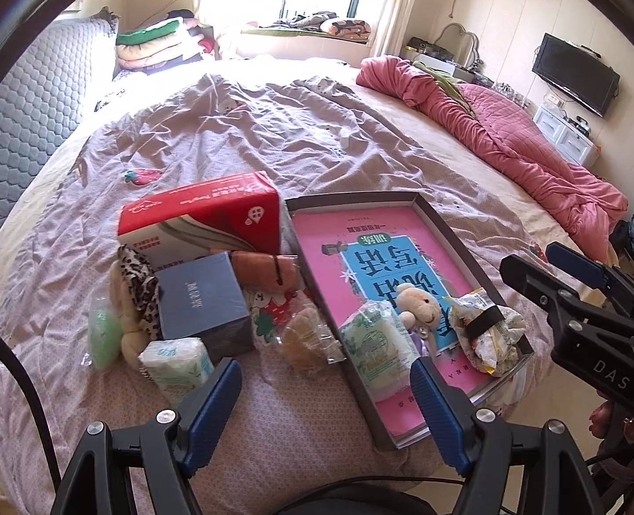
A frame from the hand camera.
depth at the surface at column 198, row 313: 19.8 cm.
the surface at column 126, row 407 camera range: 17.8 cm.
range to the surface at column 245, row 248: 29.3 cm.
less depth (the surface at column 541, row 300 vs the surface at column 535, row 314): The surface at column 541, row 300.
